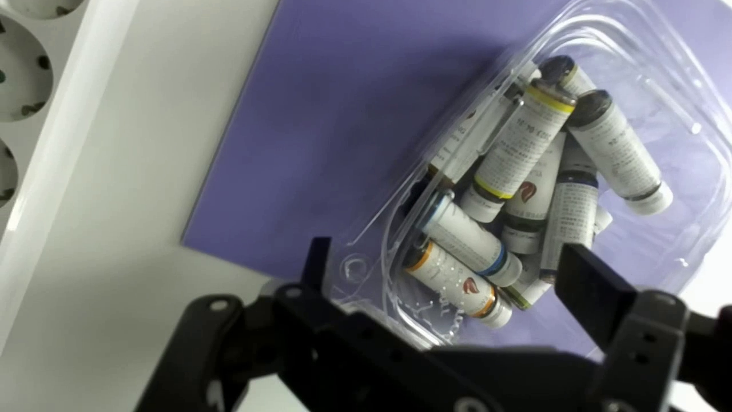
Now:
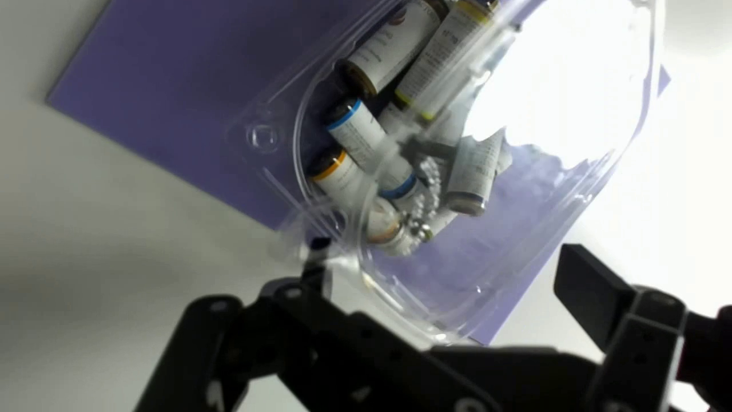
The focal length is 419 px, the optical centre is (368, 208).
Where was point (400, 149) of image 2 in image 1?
[485, 229]
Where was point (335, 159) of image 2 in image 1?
[424, 250]
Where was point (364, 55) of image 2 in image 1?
[439, 154]
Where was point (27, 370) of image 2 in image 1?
out of view
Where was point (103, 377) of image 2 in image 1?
out of view
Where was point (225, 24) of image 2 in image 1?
[310, 150]
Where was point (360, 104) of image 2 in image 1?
[443, 199]
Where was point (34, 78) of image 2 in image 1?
[169, 228]
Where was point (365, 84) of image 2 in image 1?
[441, 179]
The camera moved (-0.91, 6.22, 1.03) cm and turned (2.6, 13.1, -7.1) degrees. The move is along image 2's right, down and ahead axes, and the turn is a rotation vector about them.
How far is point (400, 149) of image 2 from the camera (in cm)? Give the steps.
In image 1: (485, 229)
Lens distortion: small
Corrected for the turn = (485, 229) rotated by (-2.6, -13.1, 7.1) degrees = (382, 255)
Disparity in y = 255 - 149 = 106 px
Pixels from centre = 255 - 208 = 47 px
Depth = (focal length · move down - pixels from centre · move ahead) / disparity = (419 · 6.22 - 47 · 1.03) / 106 = (2606.18 - 48.41) / 106 = 2557.77 / 106 = 24.1 cm
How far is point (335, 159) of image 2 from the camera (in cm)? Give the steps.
In image 1: (424, 250)
Lens distortion: small
Corrected for the turn = (424, 250) rotated by (-2.6, -13.1, 7.1) degrees = (321, 270)
Disparity in y = 270 - 159 = 111 px
Pixels from centre = 270 - 208 = 62 px
Depth = (focal length · move down - pixels from centre · move ahead) / disparity = (419 · 6.22 - 62 · 1.03) / 111 = (2606.18 - 63.86) / 111 = 2542.32 / 111 = 22.9 cm
